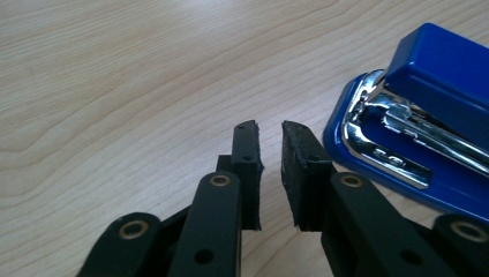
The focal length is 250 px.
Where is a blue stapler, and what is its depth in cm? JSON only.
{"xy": [406, 130], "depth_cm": 12.5}
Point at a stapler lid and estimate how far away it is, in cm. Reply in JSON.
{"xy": [437, 75], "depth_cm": 10.2}
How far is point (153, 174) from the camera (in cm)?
13.4
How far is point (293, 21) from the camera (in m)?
0.17
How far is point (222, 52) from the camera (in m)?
0.16
